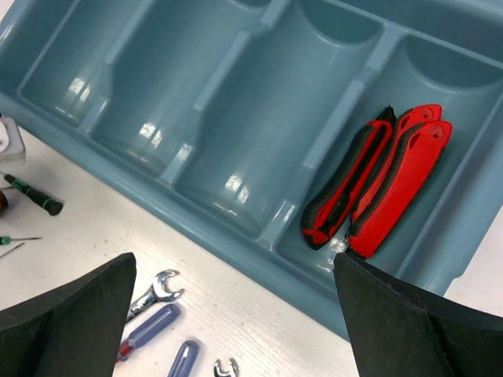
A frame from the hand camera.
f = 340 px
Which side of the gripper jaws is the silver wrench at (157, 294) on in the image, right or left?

left

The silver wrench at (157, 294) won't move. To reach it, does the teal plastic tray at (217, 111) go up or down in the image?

down

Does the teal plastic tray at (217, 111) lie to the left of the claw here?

yes

